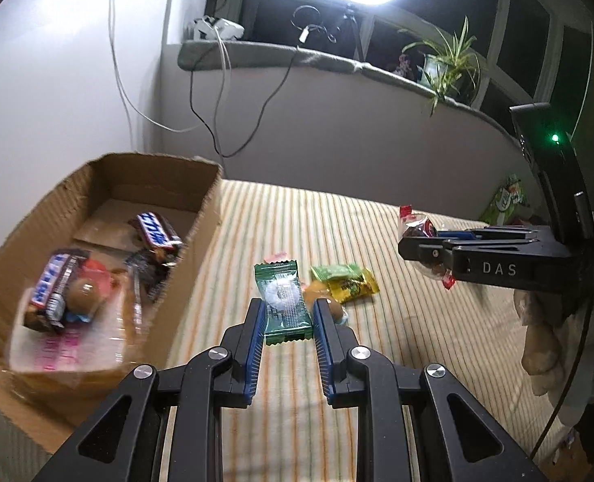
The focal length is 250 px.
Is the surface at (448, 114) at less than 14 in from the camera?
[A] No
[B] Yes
[A]
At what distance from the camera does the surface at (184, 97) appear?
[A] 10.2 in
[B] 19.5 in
[B]
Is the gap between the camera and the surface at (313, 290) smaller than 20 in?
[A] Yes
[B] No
[A]
